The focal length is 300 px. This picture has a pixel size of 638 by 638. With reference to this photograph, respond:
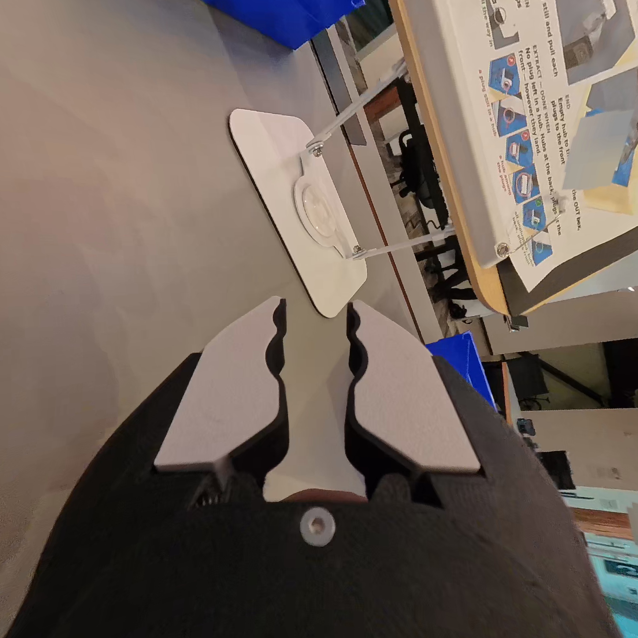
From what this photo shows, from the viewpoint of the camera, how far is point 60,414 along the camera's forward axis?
0.135 m

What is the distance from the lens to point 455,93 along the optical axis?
0.691 feet

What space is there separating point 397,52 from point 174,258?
4.340 metres

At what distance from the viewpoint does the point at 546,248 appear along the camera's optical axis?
0.901ft

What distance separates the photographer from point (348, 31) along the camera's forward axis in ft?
11.151

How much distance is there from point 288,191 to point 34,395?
27.2 centimetres

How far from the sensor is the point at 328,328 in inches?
13.13

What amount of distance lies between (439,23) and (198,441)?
0.281 m

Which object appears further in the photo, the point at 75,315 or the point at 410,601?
the point at 75,315

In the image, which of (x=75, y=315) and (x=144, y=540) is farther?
(x=75, y=315)

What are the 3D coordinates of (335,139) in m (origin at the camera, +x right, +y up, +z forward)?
(0.025, 0.280, 0.462)

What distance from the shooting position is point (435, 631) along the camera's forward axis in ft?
0.130

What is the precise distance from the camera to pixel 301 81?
1.341 ft

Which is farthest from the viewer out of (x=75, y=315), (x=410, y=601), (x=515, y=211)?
(x=515, y=211)

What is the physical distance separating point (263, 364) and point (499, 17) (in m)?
0.321

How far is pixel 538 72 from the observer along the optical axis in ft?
0.801

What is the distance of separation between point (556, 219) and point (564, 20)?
155mm

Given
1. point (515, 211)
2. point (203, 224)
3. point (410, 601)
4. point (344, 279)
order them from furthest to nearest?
point (344, 279) > point (515, 211) > point (203, 224) > point (410, 601)

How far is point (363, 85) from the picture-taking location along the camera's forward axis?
342.8 centimetres

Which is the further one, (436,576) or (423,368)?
(423,368)

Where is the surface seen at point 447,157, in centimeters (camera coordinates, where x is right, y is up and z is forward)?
(10.3, 13.0, 23.9)

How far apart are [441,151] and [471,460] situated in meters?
0.247

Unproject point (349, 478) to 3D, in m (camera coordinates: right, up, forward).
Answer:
(0.031, -0.165, 0.303)
